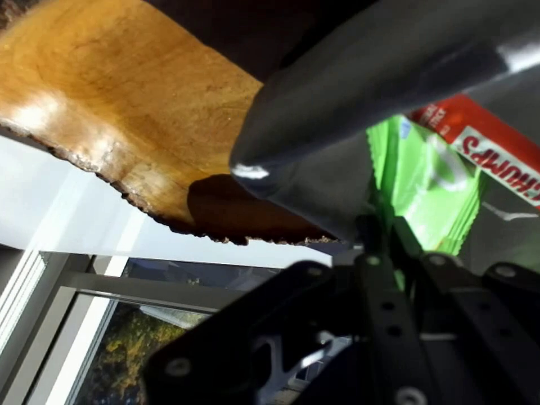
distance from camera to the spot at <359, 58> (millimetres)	107
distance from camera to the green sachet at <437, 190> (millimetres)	169
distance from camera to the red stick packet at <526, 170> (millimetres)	146
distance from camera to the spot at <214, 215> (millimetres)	397
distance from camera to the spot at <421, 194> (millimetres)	167
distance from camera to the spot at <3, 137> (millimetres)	486
